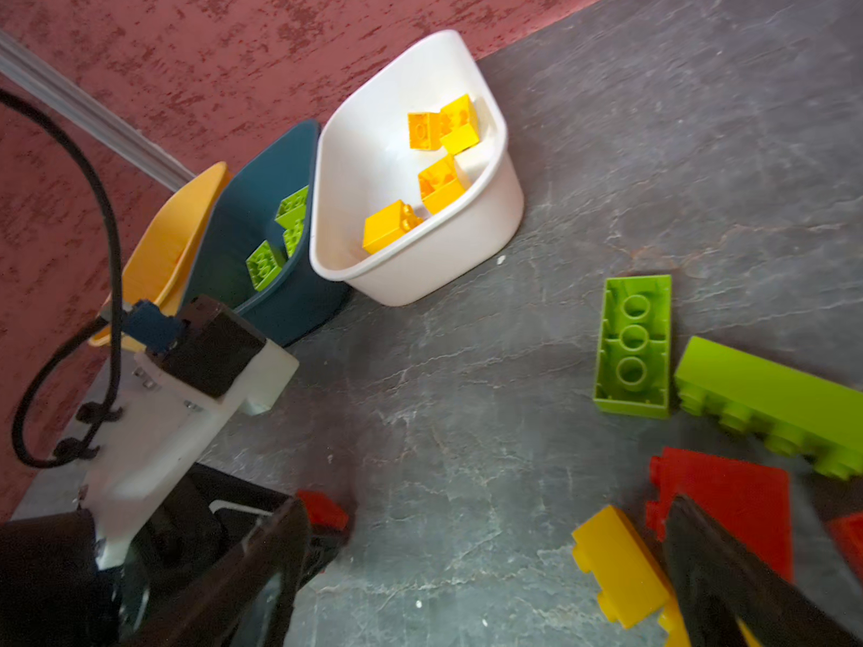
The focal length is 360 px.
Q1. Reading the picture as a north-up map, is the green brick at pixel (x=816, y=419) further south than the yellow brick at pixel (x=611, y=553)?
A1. no

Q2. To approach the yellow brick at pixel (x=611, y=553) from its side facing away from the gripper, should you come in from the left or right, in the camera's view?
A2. right

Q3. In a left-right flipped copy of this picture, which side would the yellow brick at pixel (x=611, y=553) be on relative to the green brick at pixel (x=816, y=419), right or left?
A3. right

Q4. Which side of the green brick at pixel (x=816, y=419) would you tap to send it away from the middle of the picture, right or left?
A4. left

